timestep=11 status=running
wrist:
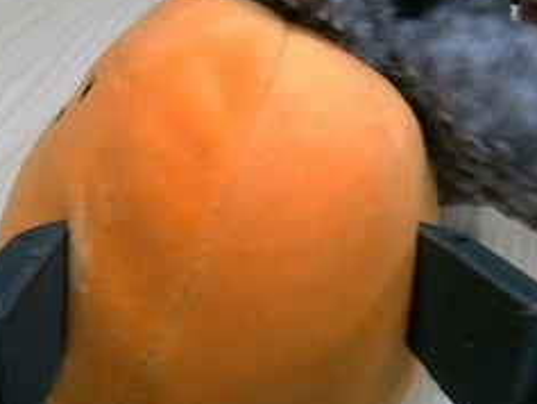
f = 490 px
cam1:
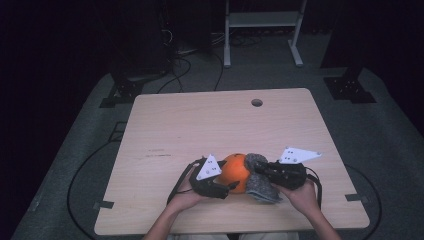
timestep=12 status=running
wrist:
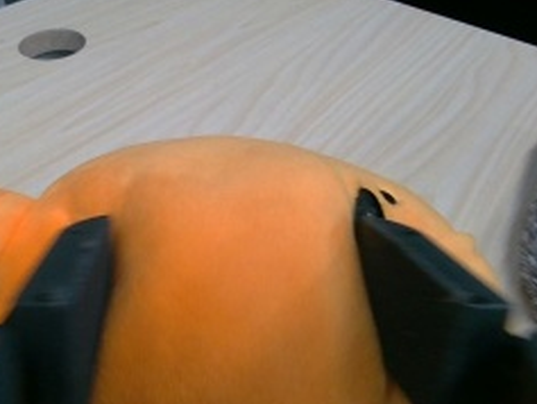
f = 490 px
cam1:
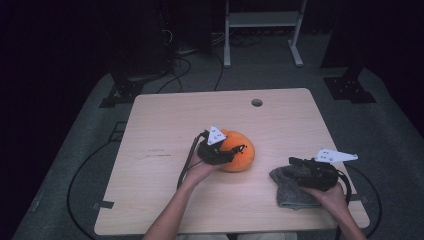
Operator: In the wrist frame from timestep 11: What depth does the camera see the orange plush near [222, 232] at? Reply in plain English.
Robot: Somewhere near 78 mm.
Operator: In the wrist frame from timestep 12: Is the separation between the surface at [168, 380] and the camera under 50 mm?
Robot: no
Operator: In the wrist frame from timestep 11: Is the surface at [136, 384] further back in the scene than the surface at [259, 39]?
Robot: no
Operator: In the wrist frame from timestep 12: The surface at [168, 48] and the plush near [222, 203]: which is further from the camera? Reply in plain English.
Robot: The surface at [168, 48], by depth.
